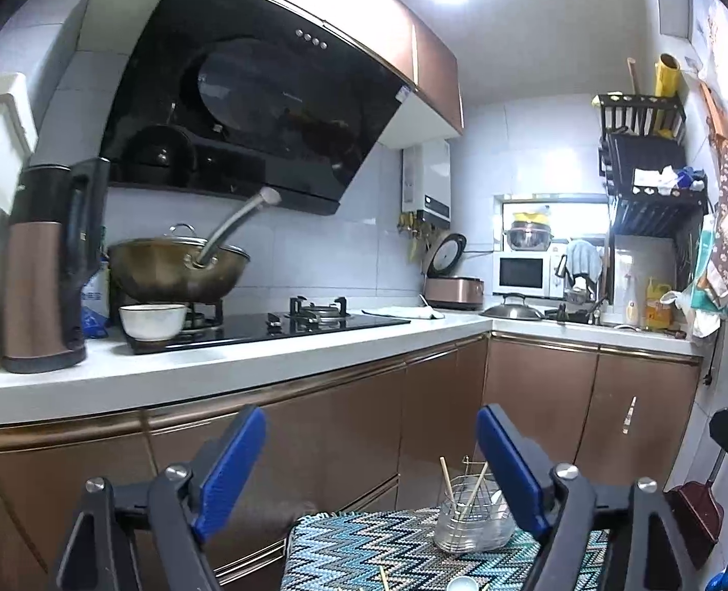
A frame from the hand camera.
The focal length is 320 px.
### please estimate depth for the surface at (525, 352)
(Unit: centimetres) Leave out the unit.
107.2

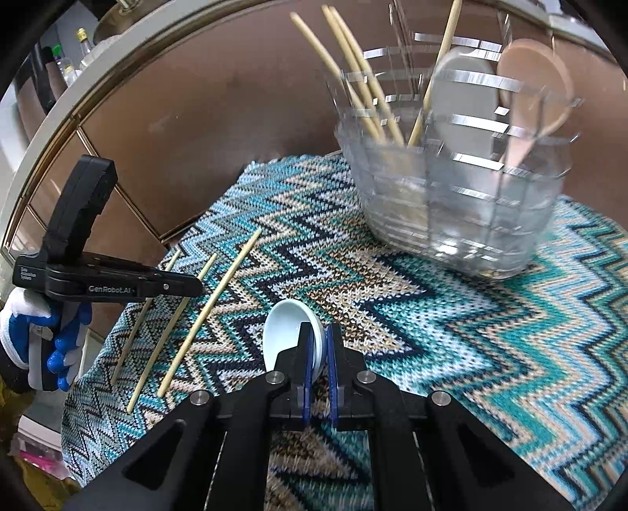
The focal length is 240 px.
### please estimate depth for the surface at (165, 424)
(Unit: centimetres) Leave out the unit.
4.7

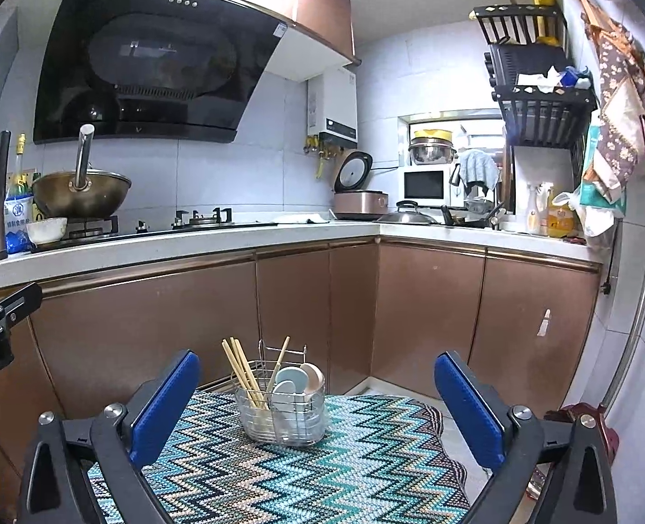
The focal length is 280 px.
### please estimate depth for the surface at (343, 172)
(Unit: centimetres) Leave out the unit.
158.8

